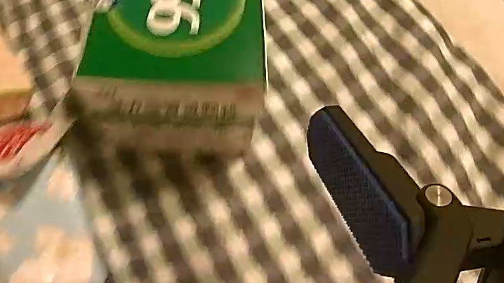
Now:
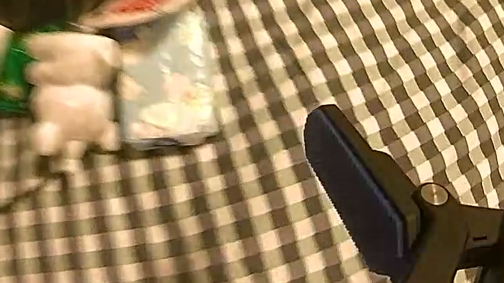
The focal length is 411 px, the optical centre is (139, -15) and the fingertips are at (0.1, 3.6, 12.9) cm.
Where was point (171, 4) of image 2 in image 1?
[33, 147]
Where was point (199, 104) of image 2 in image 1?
[77, 257]
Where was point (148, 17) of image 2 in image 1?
[7, 169]
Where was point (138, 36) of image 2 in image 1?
[3, 186]
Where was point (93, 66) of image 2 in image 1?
out of view
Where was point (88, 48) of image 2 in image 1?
out of view
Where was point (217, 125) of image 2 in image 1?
[103, 275]
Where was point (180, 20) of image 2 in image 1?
[49, 160]
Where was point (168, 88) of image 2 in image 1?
[41, 243]
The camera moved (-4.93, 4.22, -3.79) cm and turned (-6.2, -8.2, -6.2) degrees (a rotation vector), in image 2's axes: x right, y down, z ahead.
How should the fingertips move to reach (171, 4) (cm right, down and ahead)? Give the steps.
Same point in image 1: (33, 147)
Lens distortion: too large to triangulate
Depth: about 23.0 cm
Right of the camera = (x - centre x) * depth / focal length = (171 - 139) * 23.0 / 411 = 1.8 cm
Down from the camera = (y - centre y) * depth / focal length = (4 - (-15)) * 23.0 / 411 = 1.1 cm
Offset = (right, down, depth) - fingertips = (1.8, 1.1, 23.0) - (0.1, 3.6, 12.9) = (1.7, -2.5, 10.1) cm
Between the fingers? no
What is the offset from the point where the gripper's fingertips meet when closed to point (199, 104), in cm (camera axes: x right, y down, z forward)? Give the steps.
Same point in image 1: (77, 257)
Lens distortion: too large to triangulate
Depth: about 20.4 cm
Right of the camera: about 3.1 cm
Down from the camera: about 6.1 cm
Offset = (right, down, depth) - fingertips = (3.1, 6.1, 20.4) - (0.1, 3.6, 12.9) = (3.0, 2.5, 7.5) cm
Between the fingers? no
